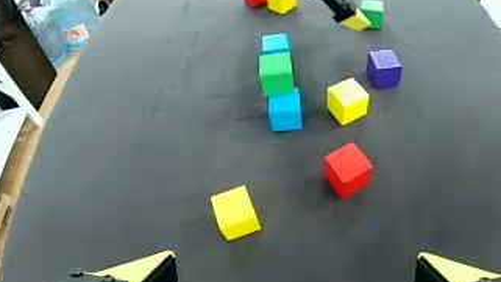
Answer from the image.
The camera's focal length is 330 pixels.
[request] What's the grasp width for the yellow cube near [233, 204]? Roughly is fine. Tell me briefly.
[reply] It measures about 0.03 meters.
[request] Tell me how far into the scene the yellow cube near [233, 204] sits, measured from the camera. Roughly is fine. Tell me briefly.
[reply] Around 0.26 meters.
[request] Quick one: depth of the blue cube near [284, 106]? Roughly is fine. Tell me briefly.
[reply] Its depth is about 0.31 meters.
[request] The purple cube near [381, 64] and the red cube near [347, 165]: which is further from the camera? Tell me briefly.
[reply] Probably the purple cube.
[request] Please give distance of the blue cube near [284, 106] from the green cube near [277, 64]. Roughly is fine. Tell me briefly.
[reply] Best guess: 0.04 meters.
